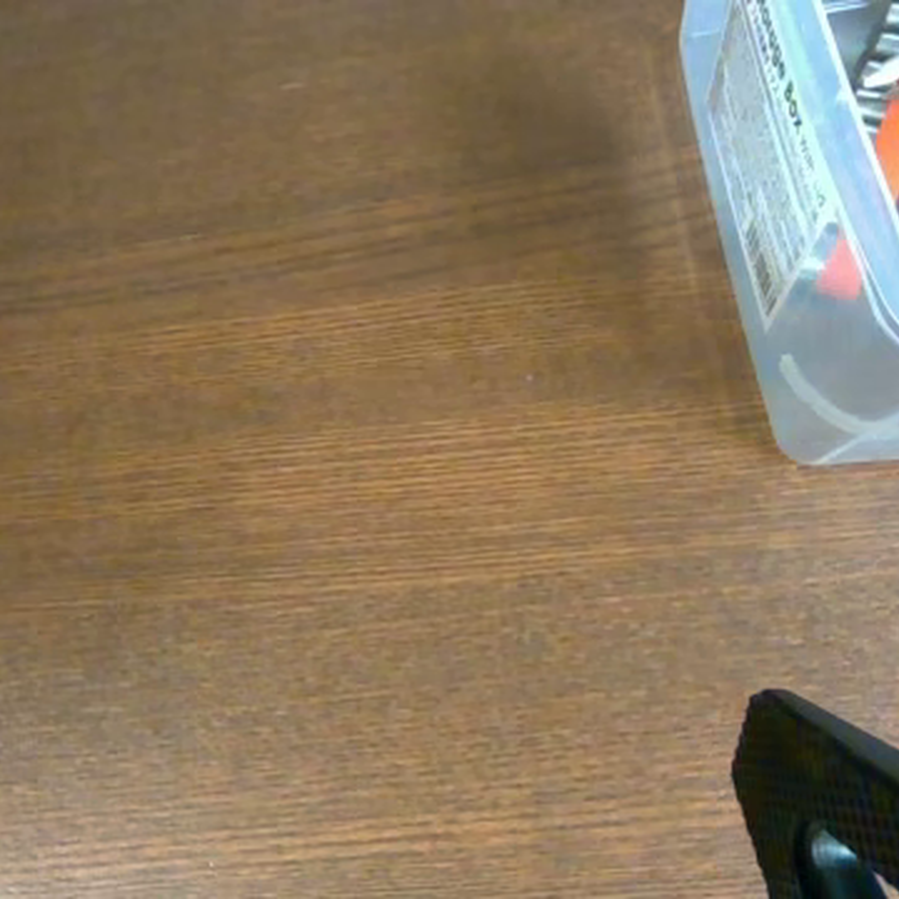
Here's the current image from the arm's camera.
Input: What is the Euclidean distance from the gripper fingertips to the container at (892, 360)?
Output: about 13.6cm
